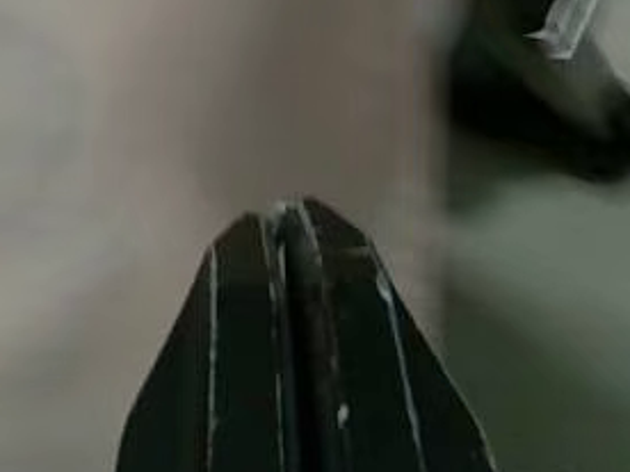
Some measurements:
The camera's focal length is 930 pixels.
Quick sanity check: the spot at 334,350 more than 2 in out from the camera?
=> Yes
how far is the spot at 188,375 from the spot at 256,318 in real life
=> About 0.8 cm apart.
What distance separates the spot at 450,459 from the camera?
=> That's 7.6 cm.
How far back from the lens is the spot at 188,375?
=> Estimated at 8.1 cm.
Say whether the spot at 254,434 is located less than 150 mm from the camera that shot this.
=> Yes
